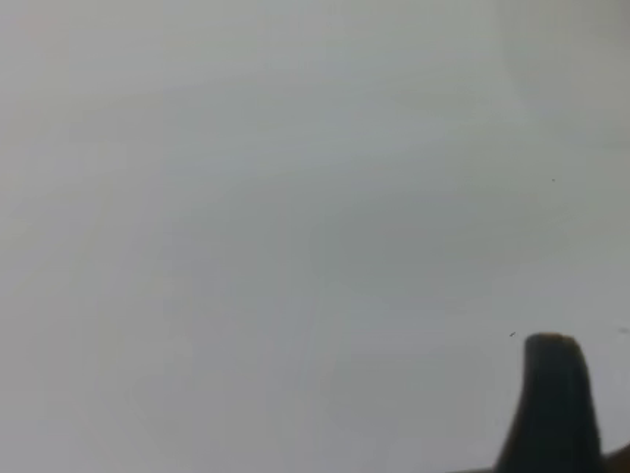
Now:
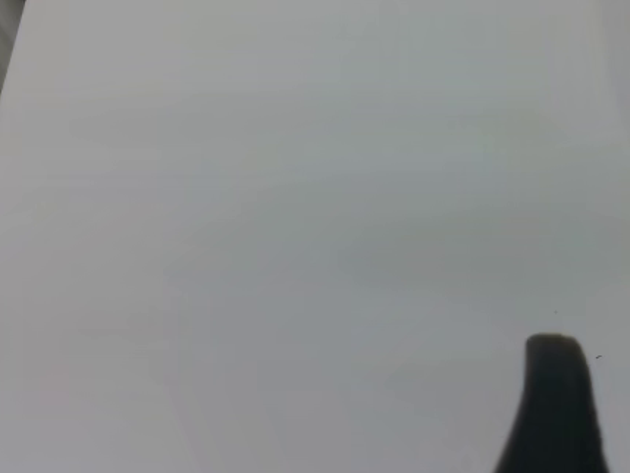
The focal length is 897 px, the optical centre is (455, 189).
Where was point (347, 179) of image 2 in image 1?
[245, 179]
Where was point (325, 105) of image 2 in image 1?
[215, 103]
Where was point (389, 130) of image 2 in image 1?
[285, 123]
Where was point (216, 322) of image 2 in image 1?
[120, 340]
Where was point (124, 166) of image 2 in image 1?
[5, 186]
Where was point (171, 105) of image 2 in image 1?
[50, 116]
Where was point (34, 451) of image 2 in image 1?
out of view
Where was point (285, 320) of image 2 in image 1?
[193, 331]
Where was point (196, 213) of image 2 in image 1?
[87, 229]
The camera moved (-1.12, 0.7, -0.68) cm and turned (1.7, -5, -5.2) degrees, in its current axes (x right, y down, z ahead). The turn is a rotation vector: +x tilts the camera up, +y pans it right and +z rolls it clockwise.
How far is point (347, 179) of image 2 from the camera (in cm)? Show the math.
Match in image 1: (245, 179)
Lens distortion: small
Corrected for the turn = (245, 179) rotated by (-1.7, 5, 5.2) degrees = (327, 190)
Disparity in x = 327 - 347 = -20 px
Pixels from centre = 327 - 455 = -128 px
Depth = (focal length * move right - pixels from centre * move ahead) / disparity = (897 * (-1.12) - (-128) * (-0.68)) / (-20) = (-1004.64 - 87.04) / (-20) = -1091.68 / (-20) = 54.6 cm
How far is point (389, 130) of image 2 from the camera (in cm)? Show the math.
Match in image 1: (285, 123)
Lens distortion: small
Corrected for the turn = (285, 123) rotated by (-1.7, 5, 5.2) degrees = (370, 139)
Disparity in x = 370 - 389 = -19 px
Pixels from centre = 370 - 455 = -85 px
Depth = (focal length * move right - pixels from centre * move ahead) / disparity = (897 * (-1.12) - (-85) * (-0.68)) / (-19) = (-1004.64 - 57.8) / (-19) = -1062.44 / (-19) = 55.9 cm
